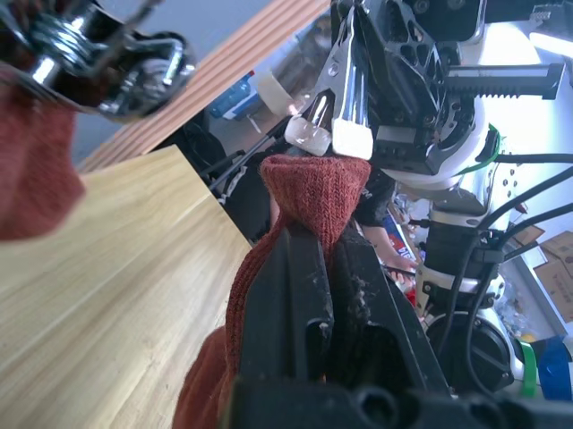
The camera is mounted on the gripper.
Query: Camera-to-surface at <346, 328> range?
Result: 0.06 meters
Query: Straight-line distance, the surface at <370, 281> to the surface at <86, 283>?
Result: 0.33 meters
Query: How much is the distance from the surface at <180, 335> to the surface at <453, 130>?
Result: 0.33 meters
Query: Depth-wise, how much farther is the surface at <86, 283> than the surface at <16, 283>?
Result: 0.05 meters
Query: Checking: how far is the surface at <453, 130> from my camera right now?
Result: 0.17 meters
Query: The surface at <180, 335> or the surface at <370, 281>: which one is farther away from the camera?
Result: the surface at <180, 335>
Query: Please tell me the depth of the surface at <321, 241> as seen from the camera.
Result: 0.08 meters
